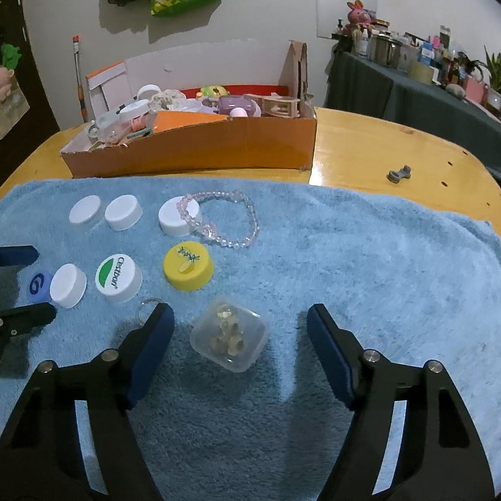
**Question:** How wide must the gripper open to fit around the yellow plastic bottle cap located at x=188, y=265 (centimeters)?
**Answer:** Around 3 cm, I'd say.

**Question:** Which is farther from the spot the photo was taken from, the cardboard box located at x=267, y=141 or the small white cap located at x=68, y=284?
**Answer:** I think the cardboard box.

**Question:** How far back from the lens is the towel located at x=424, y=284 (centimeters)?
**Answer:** Approximately 13 cm.

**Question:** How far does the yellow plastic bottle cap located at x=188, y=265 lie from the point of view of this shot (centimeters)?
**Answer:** Somewhere near 14 cm.

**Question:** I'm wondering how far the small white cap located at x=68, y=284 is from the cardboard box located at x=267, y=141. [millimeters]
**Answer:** Roughly 192 mm.

